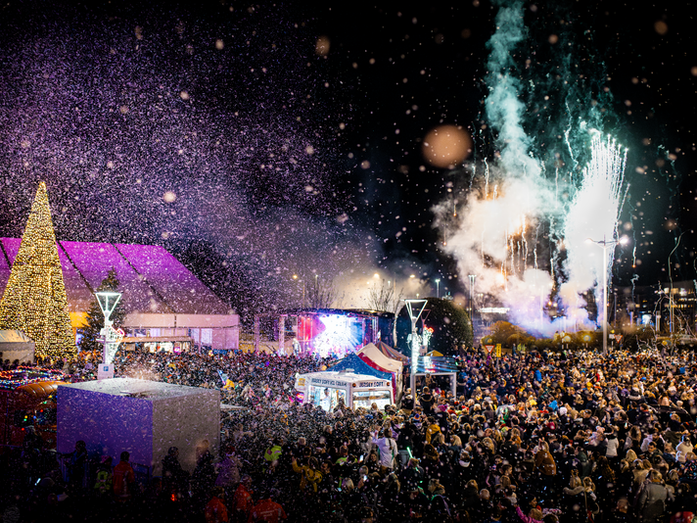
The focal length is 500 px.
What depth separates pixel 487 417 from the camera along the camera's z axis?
11.0 m

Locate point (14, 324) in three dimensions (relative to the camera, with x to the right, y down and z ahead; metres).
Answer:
(-15.53, 2.94, 23.11)

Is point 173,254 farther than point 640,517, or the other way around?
point 173,254

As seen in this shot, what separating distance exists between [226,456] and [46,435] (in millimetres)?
5698

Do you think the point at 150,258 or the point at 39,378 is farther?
the point at 150,258

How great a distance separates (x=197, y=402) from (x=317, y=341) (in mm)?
23600

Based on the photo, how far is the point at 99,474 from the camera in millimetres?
8178

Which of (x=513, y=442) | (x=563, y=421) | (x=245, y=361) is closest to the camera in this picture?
(x=513, y=442)

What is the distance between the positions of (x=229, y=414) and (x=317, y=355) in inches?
704

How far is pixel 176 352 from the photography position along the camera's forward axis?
89.3 feet

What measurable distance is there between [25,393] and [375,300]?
5042 centimetres

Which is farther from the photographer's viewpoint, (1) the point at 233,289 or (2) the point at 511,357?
(1) the point at 233,289

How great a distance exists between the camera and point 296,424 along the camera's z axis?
38.3 ft

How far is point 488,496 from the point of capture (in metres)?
6.81

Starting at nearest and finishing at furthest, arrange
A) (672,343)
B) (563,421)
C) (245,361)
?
1. (563,421)
2. (245,361)
3. (672,343)

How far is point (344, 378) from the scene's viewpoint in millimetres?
15022

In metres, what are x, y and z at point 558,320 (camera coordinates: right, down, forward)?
(25.19, 7.13, 59.91)

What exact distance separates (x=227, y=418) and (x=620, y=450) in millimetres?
8436

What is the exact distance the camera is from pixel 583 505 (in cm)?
711

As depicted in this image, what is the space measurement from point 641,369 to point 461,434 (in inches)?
605

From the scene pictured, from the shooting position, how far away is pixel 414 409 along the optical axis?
39.5 ft

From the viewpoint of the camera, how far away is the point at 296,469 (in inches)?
314

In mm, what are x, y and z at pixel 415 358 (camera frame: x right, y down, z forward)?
(2635, 3835, 19603)
